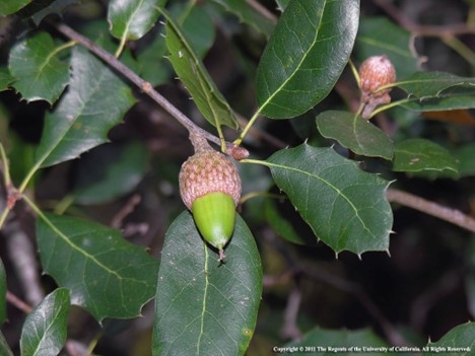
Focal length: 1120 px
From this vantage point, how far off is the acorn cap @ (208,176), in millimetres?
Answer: 267 mm
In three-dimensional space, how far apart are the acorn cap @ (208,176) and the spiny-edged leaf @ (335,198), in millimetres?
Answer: 31 mm
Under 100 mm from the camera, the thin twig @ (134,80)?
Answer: no
